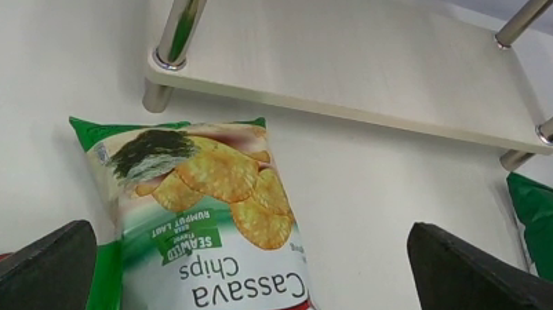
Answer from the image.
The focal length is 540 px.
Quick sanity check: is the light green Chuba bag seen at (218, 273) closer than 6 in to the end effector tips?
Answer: No
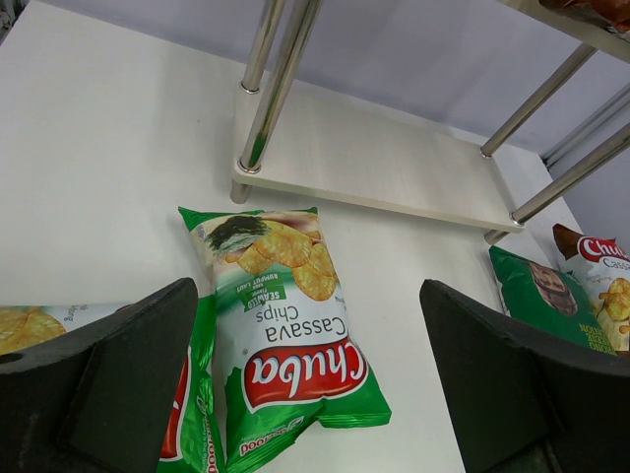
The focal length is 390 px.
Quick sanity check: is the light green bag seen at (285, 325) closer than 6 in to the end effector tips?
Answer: No
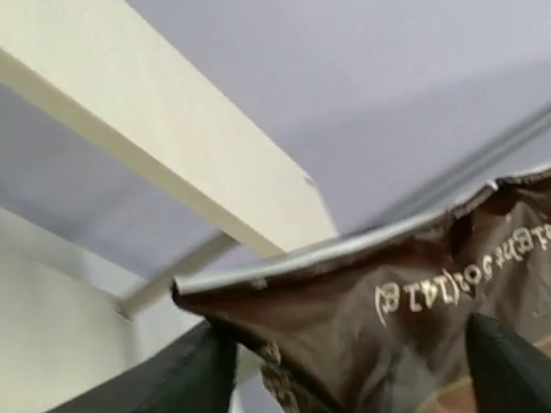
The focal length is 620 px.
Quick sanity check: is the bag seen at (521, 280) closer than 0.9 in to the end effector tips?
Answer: No
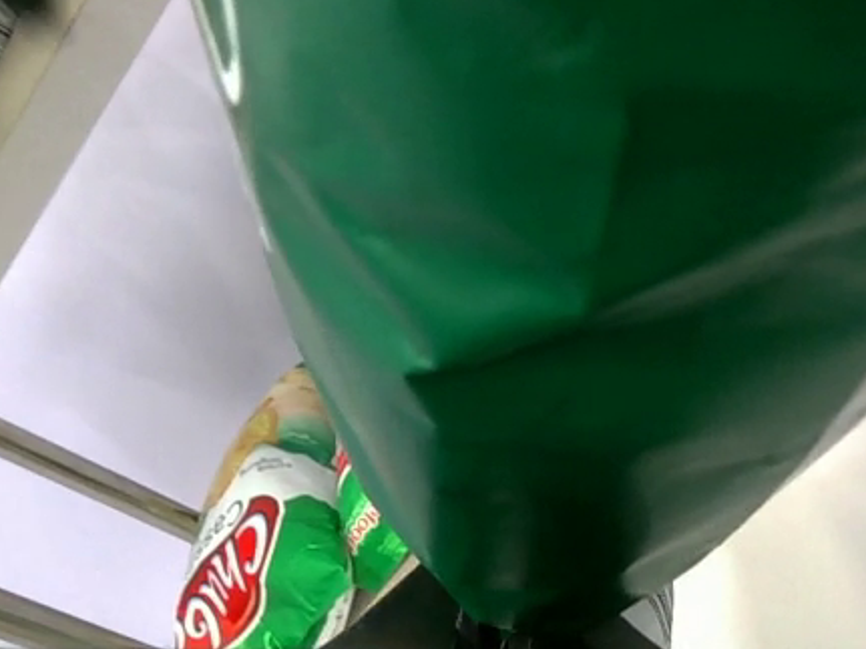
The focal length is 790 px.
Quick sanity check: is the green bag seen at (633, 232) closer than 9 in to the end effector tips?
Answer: Yes
